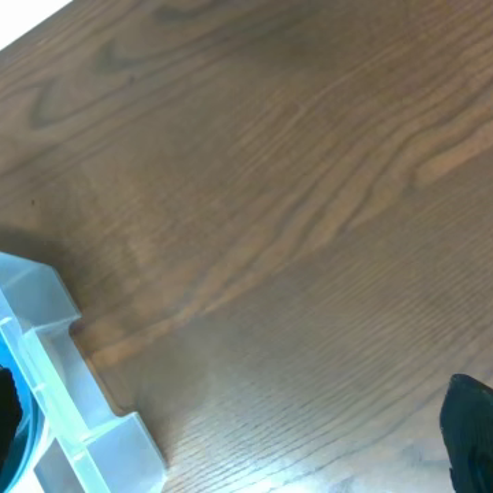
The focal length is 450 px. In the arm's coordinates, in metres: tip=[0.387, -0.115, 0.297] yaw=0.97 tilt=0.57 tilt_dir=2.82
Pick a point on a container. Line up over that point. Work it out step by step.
Container: pixel (100, 458)
Spot straight below the gripper: (285, 324)
Gap right in the image ≈ -0.125 m
Gap up in the image ≈ -0.088 m
Image right, in the arm's axes = (cos(yaw), sin(yaw)) = (cos(0.97), sin(0.97)) = (0.565, 0.825)
Image up, in the arm's axes = (-sin(yaw), cos(yaw)) = (-0.825, 0.565)
Move = gap right × image right + gap up × image up = -0.125 × (0.565, 0.825) + (-0.088) × (-0.825, 0.565) = (0.002, -0.153) m
Target = tip + move = (0.387, -0.115) + (0.002, -0.153) = (0.389, -0.268) m
Distance to move = √(0.002² + (-0.153)²) = 0.153 m
Lined up already (within 0.02 m)? 0.153 ≥ 0.02, so no
